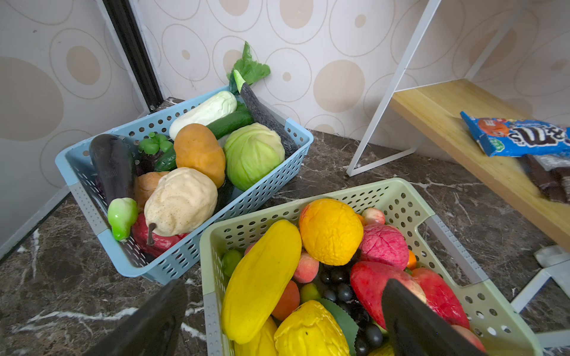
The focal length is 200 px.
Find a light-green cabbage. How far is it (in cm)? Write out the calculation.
Pixel: (254, 151)
Edge pixels: (226, 171), (275, 132)
Apparent size = sqrt((275 - 226)**2 + (171 - 132)**2) = 63 px
Real size ~ 8.9 cm
Depth = focal length * real size / apparent size = 200 * 8.9 / 63 = 28.3 cm
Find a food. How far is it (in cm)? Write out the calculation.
Pixel: (331, 227)
Edge pixels: (300, 215), (358, 246)
Apparent size = sqrt((358 - 300)**2 + (246 - 215)**2) = 66 px
Real size ~ 7.0 cm
Depth = focal length * real size / apparent size = 200 * 7.0 / 66 = 21.2 cm
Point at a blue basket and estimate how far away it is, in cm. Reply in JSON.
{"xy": [133, 263], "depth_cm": 19.3}
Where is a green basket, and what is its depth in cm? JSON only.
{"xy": [499, 327], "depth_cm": 21.0}
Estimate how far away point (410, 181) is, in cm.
41.6
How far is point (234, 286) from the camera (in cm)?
19.0
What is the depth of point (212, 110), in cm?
34.0
